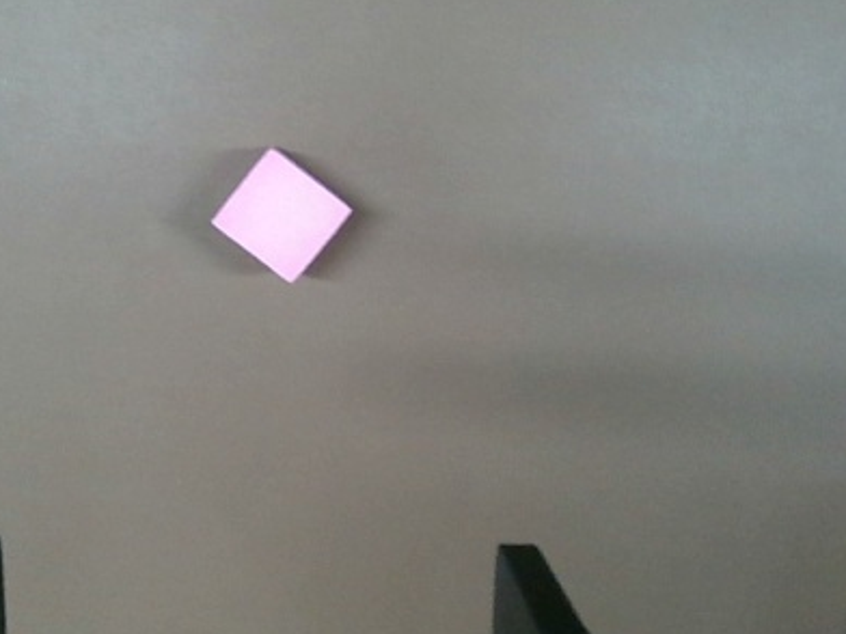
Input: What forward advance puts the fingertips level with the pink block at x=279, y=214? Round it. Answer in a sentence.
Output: Along the gripper's pointing direction, the pink block at x=279, y=214 lies ahead of the fingertips by 14 in.
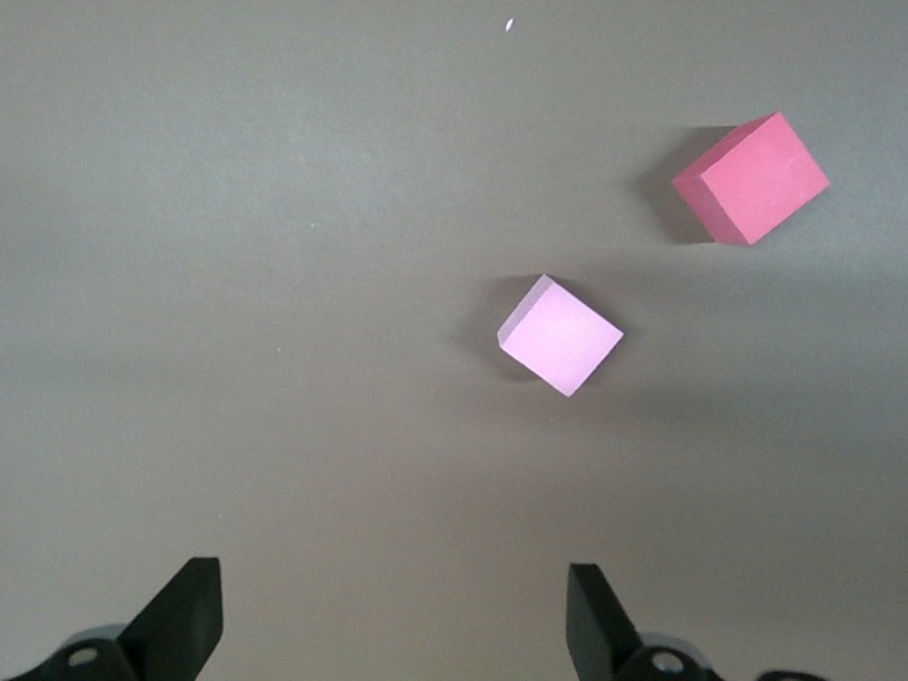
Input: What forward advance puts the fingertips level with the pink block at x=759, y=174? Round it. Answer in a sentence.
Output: Along the gripper's pointing direction, the pink block at x=759, y=174 lies ahead of the fingertips by 9 in.
